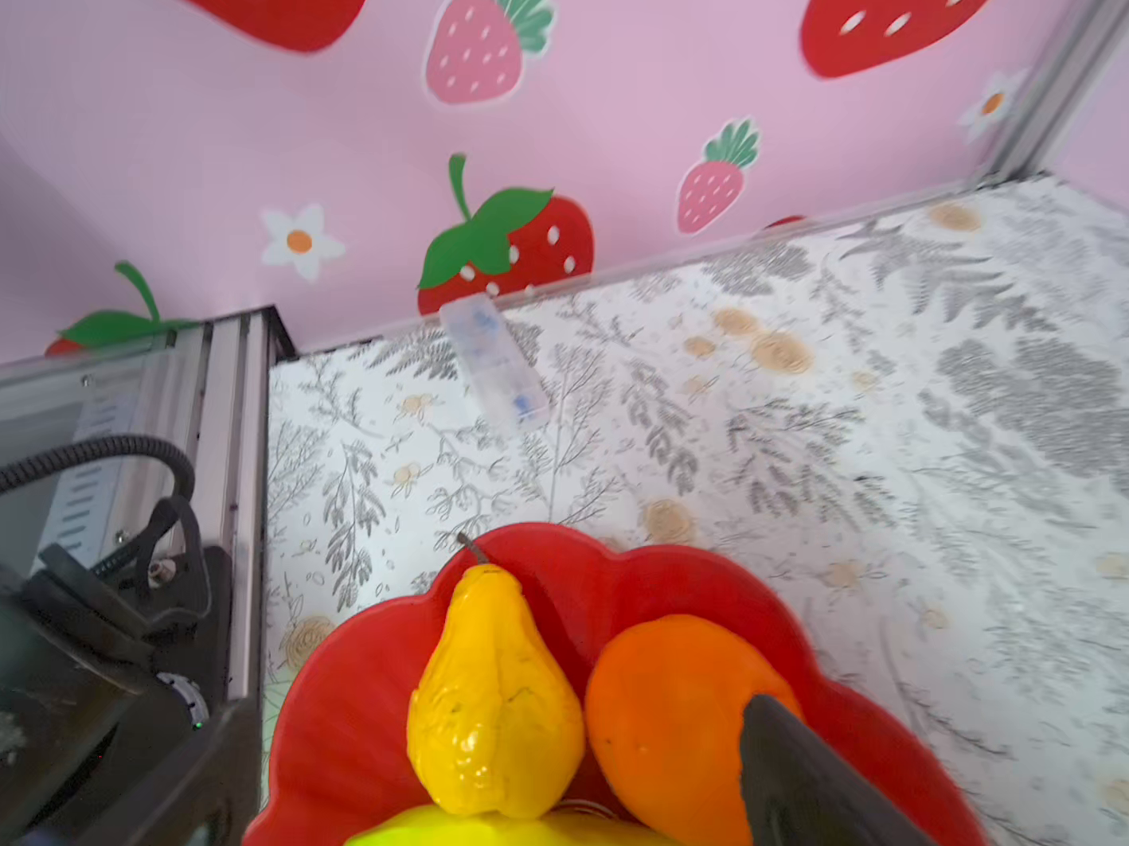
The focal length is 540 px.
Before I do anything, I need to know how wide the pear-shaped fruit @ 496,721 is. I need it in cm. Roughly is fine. 6cm.
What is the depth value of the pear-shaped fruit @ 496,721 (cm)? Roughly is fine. 19cm.
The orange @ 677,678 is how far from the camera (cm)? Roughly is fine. 19cm.
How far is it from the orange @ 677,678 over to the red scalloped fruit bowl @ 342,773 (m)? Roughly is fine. 0.14m.
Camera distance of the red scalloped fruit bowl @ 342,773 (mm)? 214mm.
